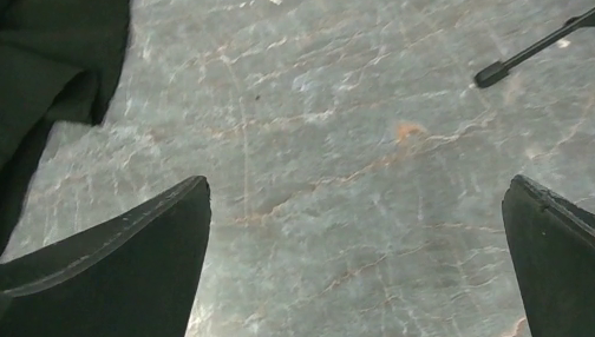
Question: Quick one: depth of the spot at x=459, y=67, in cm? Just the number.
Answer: 33.0

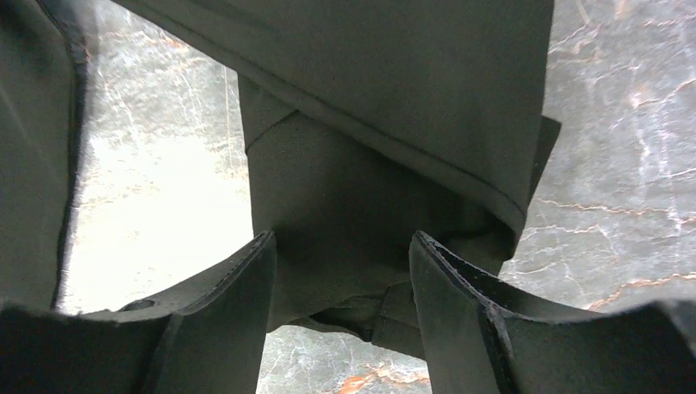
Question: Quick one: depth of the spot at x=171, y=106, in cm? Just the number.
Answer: 16.3

